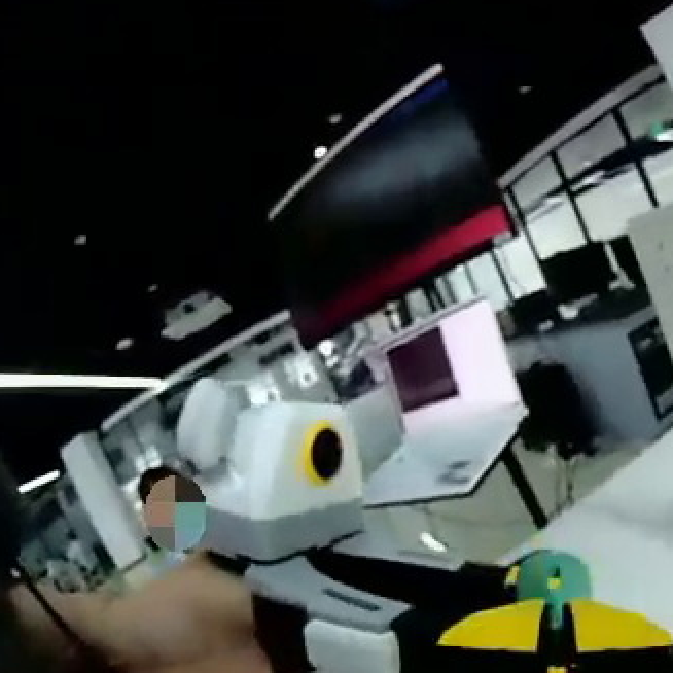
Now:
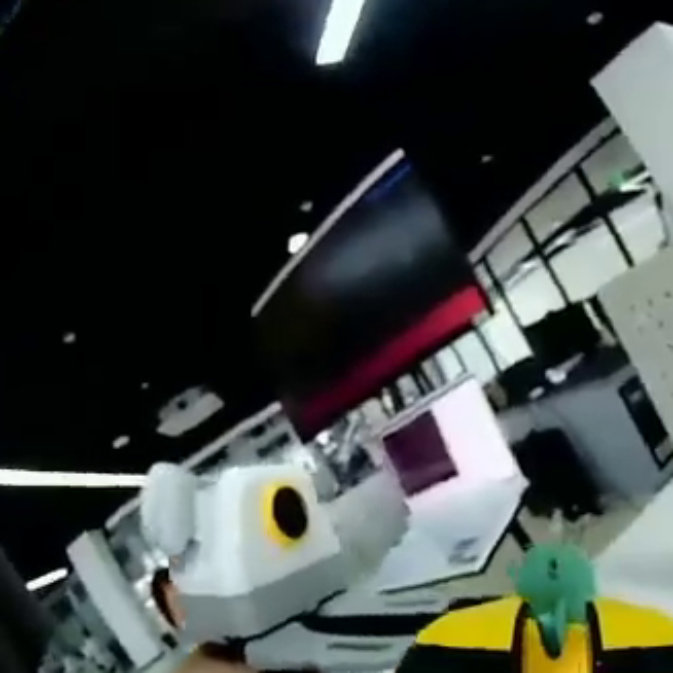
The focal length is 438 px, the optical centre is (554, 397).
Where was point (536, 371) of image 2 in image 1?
[548, 304]
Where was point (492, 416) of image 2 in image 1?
[501, 341]
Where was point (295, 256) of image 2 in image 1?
[319, 161]
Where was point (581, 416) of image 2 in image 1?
[587, 355]
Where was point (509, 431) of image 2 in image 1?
[515, 359]
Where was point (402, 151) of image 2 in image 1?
[440, 66]
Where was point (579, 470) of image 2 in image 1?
[578, 407]
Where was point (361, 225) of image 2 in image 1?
[388, 139]
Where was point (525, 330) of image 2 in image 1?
[542, 263]
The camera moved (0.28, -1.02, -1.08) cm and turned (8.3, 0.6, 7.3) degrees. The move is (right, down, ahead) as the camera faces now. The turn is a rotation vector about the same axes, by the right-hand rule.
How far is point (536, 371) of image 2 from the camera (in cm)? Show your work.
In image 1: (548, 304)
Lens distortion: small
Without the rotation = (548, 304) rotated by (-8.3, -0.6, -7.3) degrees = (536, 370)
Parallax in y = 370 - 371 = -1 px, too small to triangulate
Depth: about 312.2 cm
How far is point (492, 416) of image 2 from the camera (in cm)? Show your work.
In image 1: (501, 341)
Lens distortion: small
Without the rotation = (501, 341) rotated by (-8.3, -0.6, -7.3) degrees = (494, 412)
Parallax in y = 412 - 416 = -4 px, too small to triangulate
Depth: about 85.3 cm
